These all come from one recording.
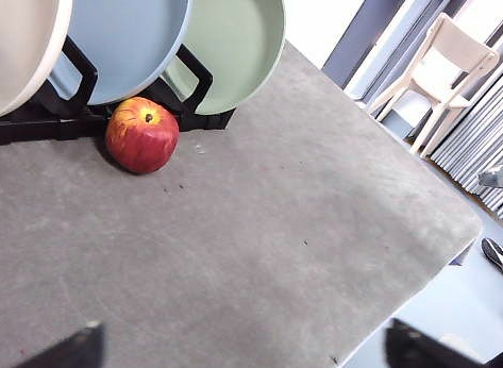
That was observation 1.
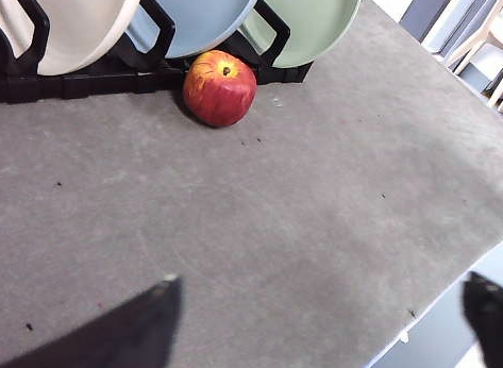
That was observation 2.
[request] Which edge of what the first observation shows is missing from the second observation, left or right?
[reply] right
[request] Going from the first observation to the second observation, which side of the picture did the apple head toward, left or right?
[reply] right
